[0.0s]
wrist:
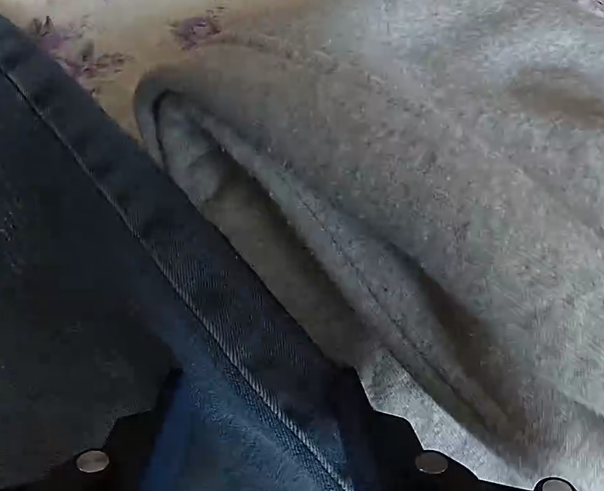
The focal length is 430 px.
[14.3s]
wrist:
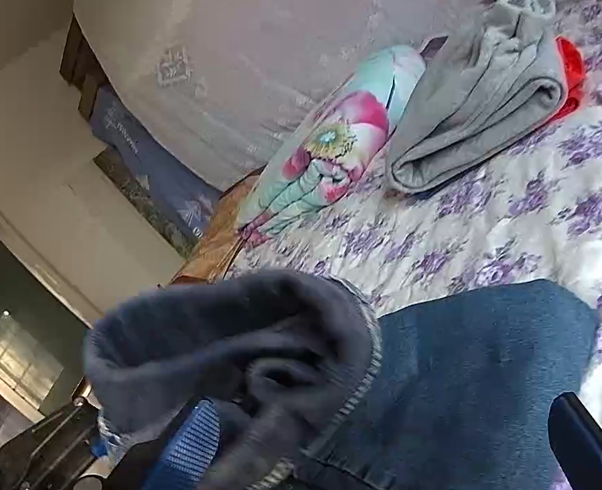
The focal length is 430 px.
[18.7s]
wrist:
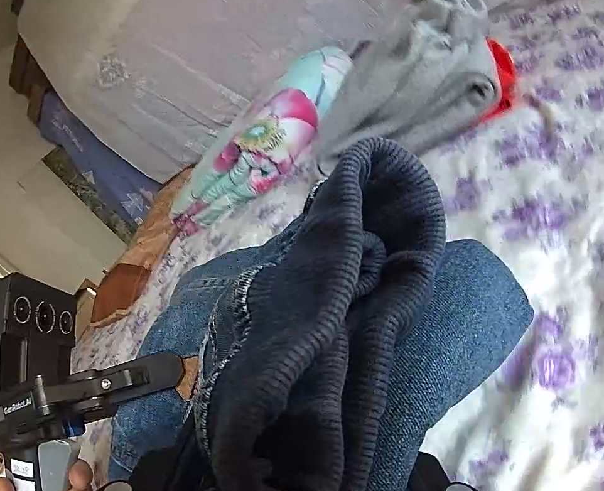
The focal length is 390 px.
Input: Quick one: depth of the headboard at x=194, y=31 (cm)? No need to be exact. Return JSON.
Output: {"answer_cm": 93}
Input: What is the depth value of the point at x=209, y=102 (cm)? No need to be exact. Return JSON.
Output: {"answer_cm": 112}
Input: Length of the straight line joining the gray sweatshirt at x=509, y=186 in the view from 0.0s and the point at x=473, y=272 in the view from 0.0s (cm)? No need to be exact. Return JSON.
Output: {"answer_cm": 2}
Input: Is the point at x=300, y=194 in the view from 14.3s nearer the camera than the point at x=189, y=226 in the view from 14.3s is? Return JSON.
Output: {"answer": true}
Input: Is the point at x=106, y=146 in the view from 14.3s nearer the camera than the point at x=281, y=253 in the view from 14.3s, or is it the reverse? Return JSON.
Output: {"answer": "point at x=281, y=253 in the view from 14.3s"}
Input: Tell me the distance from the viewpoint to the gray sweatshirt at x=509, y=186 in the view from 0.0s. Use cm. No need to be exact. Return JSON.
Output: {"answer_cm": 8}
